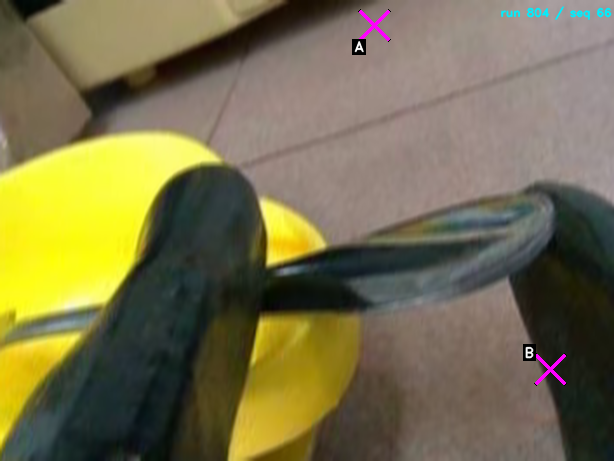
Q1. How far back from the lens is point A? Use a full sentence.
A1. The distance from the camera to point A is 0.311 metres.

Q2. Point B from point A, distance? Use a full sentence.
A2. The vector from point B to point A has a length of 0.246 metres.

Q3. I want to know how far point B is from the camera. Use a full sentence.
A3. The range from the camera to point B is 0.091 metres.

